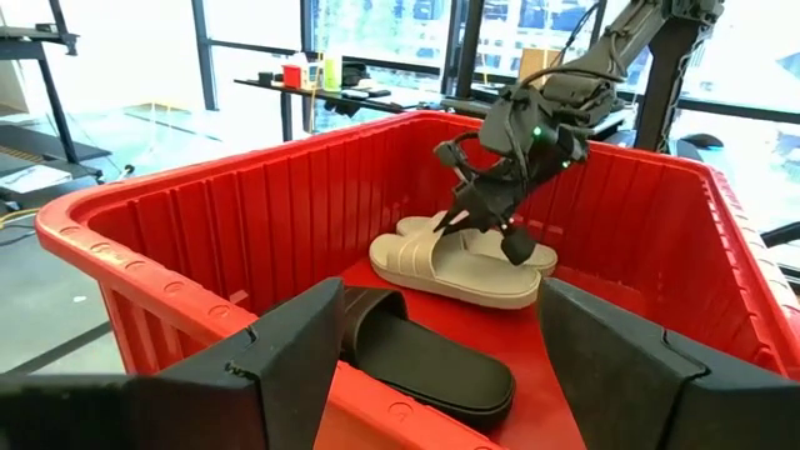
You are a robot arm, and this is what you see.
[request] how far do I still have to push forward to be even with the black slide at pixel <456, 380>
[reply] 7.9 inches
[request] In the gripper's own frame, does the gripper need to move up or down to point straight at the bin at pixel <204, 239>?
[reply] down
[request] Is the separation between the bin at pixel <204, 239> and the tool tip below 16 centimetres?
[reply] no
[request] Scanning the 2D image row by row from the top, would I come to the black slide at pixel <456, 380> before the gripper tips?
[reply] no
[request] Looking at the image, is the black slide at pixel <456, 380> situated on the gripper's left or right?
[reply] right
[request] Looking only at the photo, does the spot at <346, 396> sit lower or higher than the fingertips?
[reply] lower
